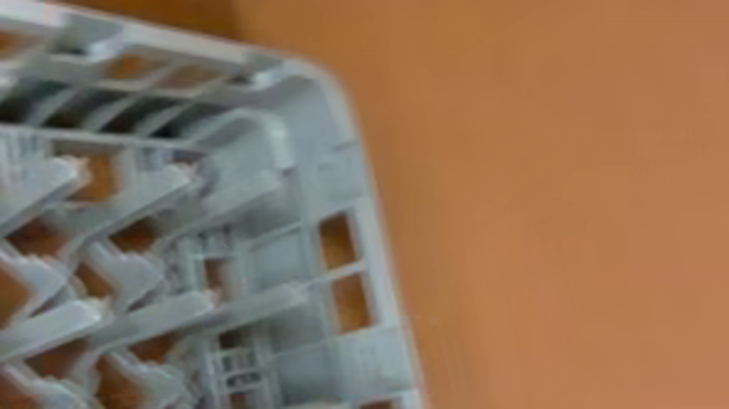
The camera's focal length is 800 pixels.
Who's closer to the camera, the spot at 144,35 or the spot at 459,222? the spot at 144,35
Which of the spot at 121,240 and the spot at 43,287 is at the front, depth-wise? the spot at 43,287
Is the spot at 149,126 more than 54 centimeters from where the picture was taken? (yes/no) no
